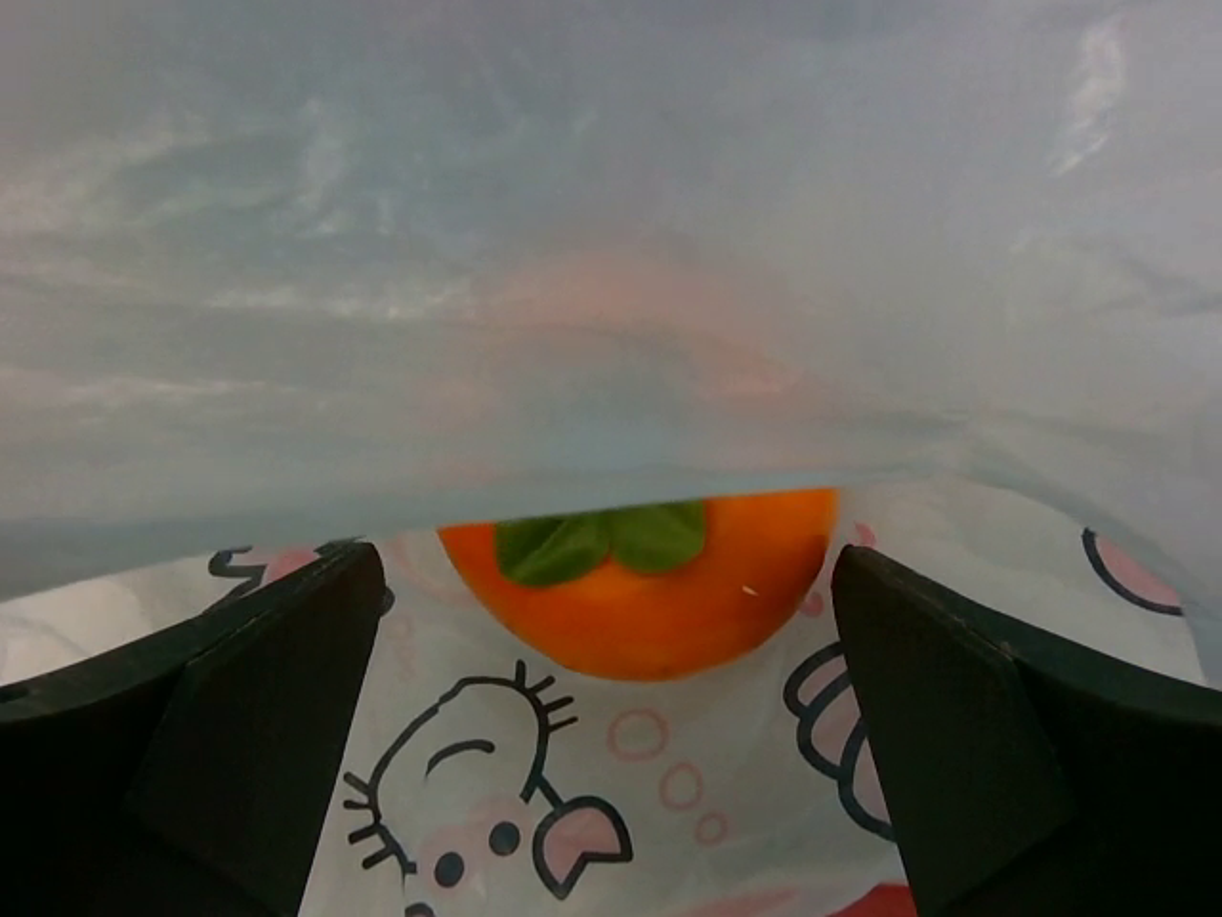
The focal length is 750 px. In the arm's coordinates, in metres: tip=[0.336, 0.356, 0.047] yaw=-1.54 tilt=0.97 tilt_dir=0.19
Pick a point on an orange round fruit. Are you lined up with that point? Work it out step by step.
Orange round fruit: at (640, 583)
Going straight down, the gripper lands at: (592, 550)
Offset right in the image ≈ 0.012 m
Offset up in the image ≈ -0.004 m
Image right, in the arm's axes = (cos(yaw), sin(yaw)) = (cos(-1.54), sin(-1.54)) = (0.031, -1.000)
Image up, in the arm's axes = (-sin(yaw), cos(yaw)) = (1.000, 0.031)
Move = offset right × image right + offset up × image up = 0.012 × (0.031, -1.000) + (-0.004) × (1.000, 0.031) = (-0.004, -0.012) m
Target = tip + move = (0.336, 0.356) + (-0.004, -0.012) = (0.332, 0.344) m
Distance to move = √((-0.004)² + (-0.012)²) = 0.013 m
Lined up (within 0.02 m)? 0.013 < 0.02, so yes
